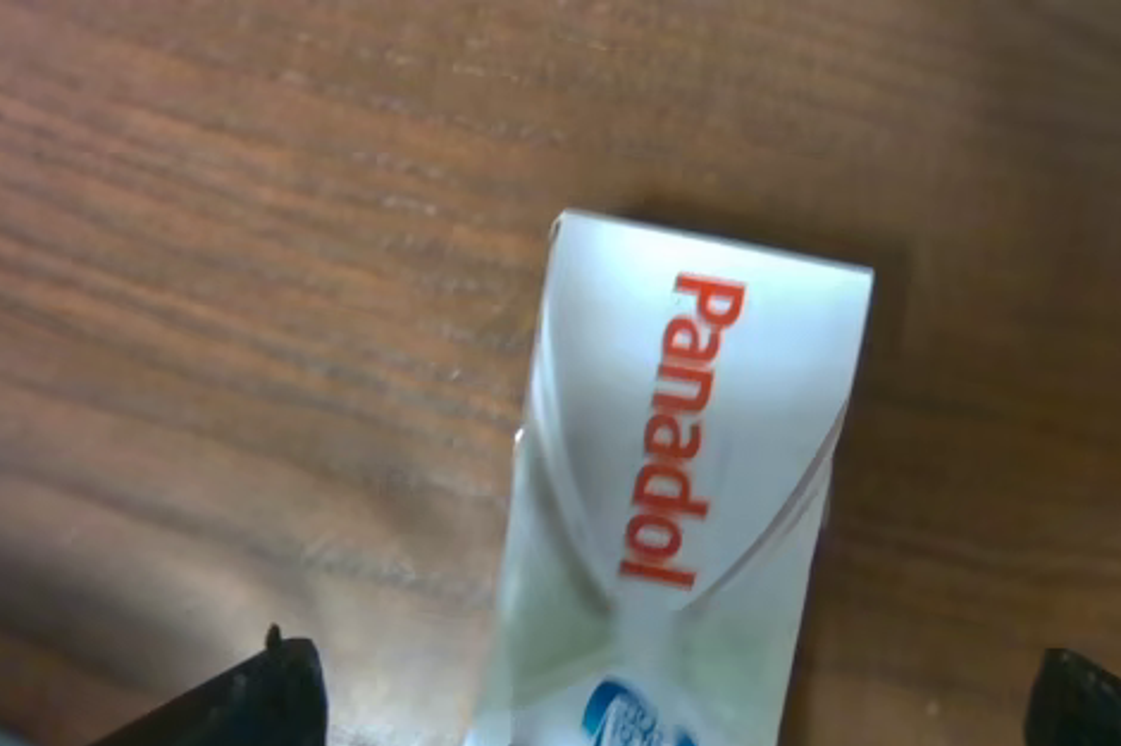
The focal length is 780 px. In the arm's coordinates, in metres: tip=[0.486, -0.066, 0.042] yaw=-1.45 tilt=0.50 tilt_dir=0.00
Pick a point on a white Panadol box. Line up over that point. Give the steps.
White Panadol box: pixel (700, 330)
Going straight down, the gripper lands at: (665, 670)
Gap right in the image ~ 0.004 m
Gap up in the image ~ 0.051 m
Image right, in the arm's axes = (cos(yaw), sin(yaw)) = (cos(-1.45), sin(-1.45)) = (0.121, -0.993)
Image up, in the arm's axes = (-sin(yaw), cos(yaw)) = (0.993, 0.121)
Move = gap right * image right + gap up * image up = 0.004 * (0.121, -0.993) + 0.051 * (0.993, 0.121) = (0.051, 0.002) m
Goal = tip + move = (0.486, -0.066) + (0.051, 0.002) = (0.537, -0.064) m
Length of the move = sqrt(0.051**2 + 0.002**2) = 0.051 m
Lined up already (within 0.02 m)? 0.051 >= 0.02, so no
